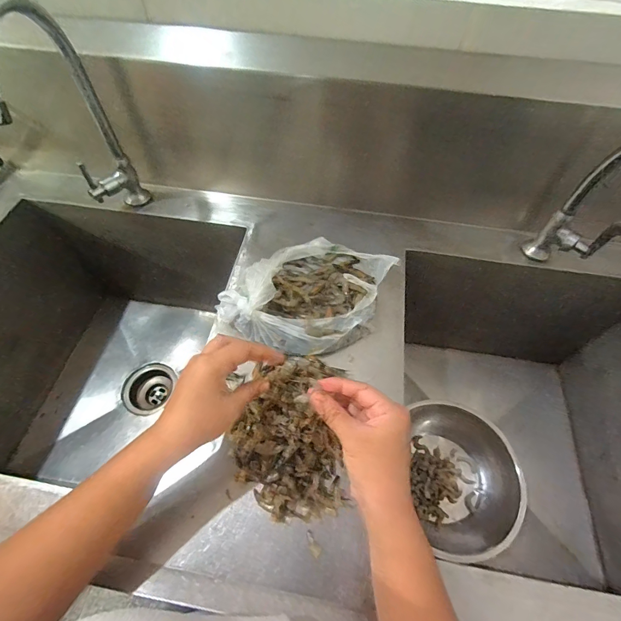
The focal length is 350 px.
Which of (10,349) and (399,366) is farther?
(10,349)

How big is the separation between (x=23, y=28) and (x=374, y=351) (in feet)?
2.057

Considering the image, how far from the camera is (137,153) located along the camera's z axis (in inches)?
23.11

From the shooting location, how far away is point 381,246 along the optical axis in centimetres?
55.5

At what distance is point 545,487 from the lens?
0.674m

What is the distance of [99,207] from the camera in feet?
1.960

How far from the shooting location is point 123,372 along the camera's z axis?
0.755 meters

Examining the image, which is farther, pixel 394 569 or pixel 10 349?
pixel 10 349

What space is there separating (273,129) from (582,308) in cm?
63.0

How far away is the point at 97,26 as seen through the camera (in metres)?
0.486

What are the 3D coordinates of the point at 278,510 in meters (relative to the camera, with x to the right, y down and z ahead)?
(-0.032, 0.202, 0.351)

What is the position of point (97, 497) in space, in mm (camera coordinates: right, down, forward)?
(-169, 148, 275)

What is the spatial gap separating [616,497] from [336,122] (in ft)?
2.610

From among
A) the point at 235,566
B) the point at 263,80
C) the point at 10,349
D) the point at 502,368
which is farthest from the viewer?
the point at 502,368

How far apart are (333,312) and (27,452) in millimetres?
674

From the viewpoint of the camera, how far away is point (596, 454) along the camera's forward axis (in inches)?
24.94

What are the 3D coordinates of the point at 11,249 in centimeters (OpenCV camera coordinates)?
(-51.0, -10.5, 59.3)

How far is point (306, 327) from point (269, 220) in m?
0.234

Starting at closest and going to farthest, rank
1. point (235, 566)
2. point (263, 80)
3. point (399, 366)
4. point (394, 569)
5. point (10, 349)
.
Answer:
point (394, 569)
point (235, 566)
point (399, 366)
point (263, 80)
point (10, 349)

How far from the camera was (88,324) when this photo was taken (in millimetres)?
772

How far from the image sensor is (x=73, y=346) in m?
0.745

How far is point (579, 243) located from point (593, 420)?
0.367 meters
